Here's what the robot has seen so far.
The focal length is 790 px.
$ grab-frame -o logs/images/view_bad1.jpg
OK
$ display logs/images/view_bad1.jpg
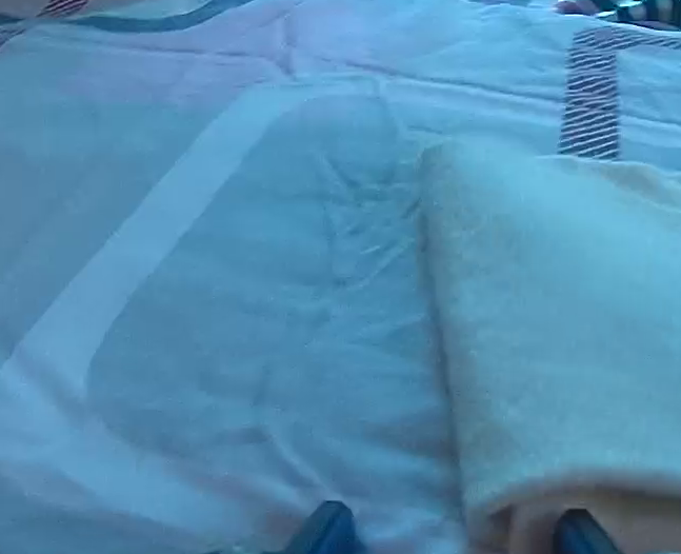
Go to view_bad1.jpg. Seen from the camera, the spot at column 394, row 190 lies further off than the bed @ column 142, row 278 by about 43 millimeters.
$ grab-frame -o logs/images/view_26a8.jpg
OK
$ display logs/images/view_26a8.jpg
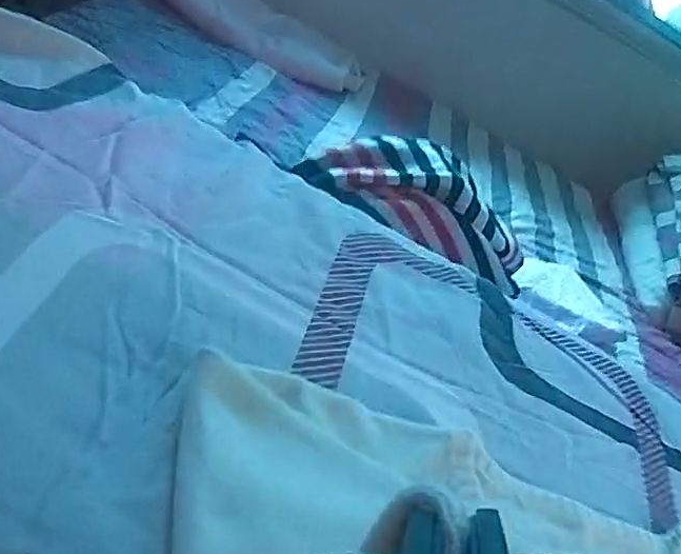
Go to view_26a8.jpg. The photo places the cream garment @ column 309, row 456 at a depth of 336 millimeters.
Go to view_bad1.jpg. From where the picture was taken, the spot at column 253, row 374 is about 205 millimeters away.
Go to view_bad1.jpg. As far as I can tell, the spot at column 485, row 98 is 354 millimeters from the camera.
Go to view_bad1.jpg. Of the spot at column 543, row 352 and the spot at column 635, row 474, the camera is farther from the spot at column 543, row 352.
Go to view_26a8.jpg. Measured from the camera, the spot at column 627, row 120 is 1984 millimeters away.
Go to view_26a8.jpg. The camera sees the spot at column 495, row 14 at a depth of 1906 millimeters.
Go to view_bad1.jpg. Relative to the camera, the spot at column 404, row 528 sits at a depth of 162 millimeters.
